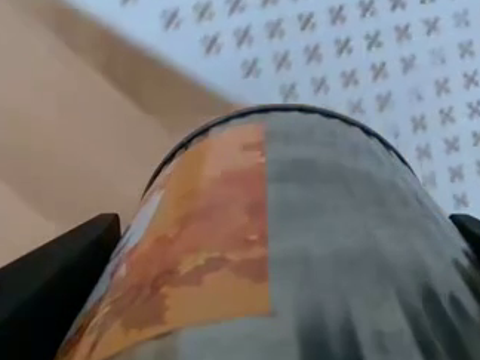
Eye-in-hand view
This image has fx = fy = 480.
If image x increased to the left instead, would the x of the tin can at (x=295, y=304) minus the x of the orange label at (x=187, y=270) be negative or positive?
(A) positive
(B) negative
Answer: B
If the orange label at (x=187, y=270) shifted slightly right in the frame, would the horizontal distance between the orange label at (x=187, y=270) and the tin can at (x=295, y=304) shrink?
(A) yes
(B) no
Answer: A
